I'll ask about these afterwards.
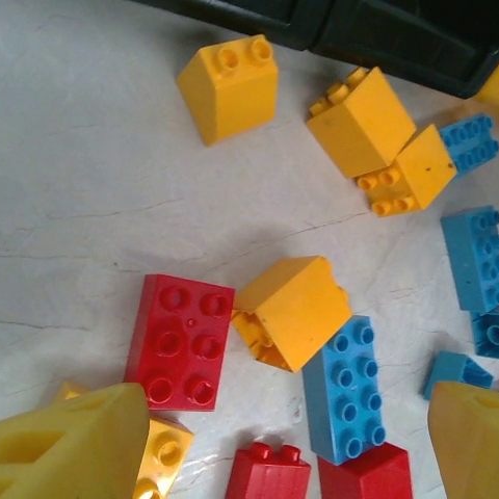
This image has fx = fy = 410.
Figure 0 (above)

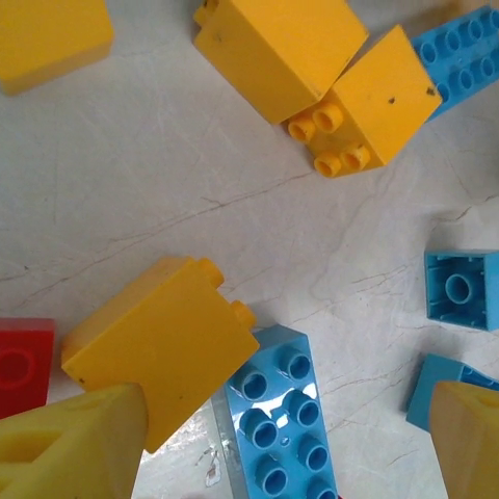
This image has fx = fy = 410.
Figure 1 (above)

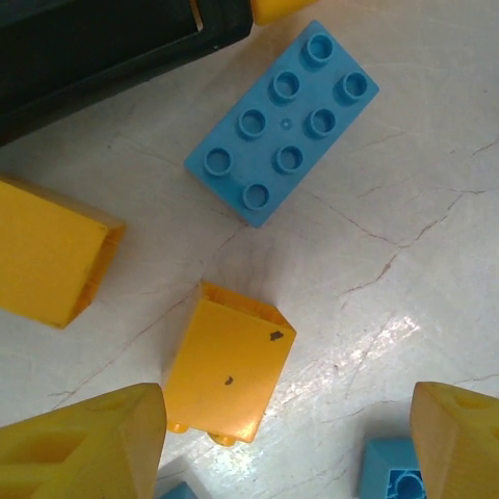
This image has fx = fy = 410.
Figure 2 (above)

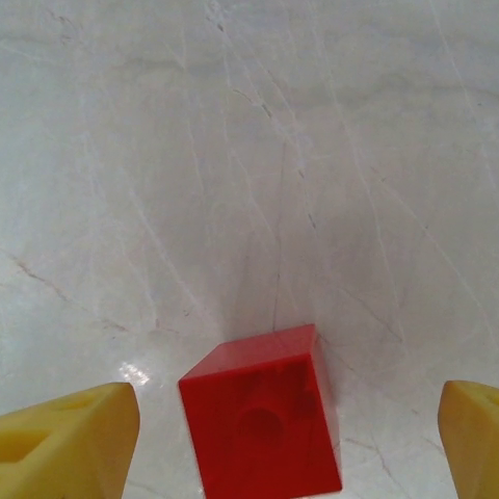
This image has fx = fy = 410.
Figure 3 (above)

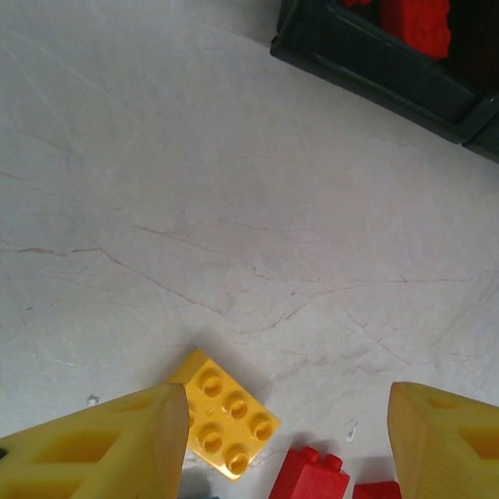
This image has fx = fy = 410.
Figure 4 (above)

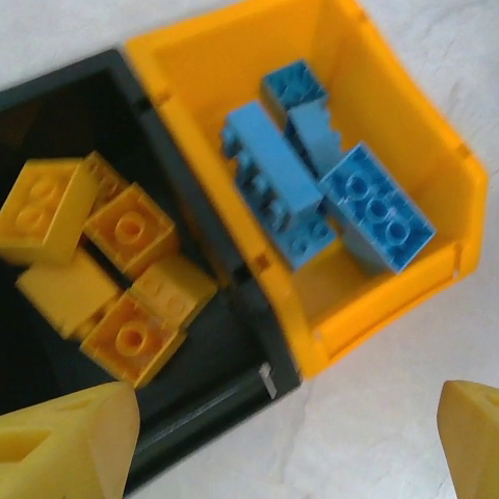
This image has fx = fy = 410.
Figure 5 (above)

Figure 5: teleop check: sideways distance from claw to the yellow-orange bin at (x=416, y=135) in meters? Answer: 0.069 right
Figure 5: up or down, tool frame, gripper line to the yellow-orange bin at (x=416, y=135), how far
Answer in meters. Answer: 0.033 up
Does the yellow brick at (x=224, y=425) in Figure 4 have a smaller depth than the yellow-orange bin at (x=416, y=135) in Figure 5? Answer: yep
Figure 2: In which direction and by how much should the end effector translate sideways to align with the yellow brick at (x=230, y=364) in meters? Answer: 0.017 left
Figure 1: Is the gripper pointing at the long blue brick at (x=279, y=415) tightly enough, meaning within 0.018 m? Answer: nope
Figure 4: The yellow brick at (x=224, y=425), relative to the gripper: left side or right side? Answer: left
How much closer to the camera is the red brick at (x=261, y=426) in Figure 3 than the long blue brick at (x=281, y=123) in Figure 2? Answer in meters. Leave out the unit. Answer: 0.040
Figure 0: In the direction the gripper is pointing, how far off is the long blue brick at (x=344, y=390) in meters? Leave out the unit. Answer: 0.074
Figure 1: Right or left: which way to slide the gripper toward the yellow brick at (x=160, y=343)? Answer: left
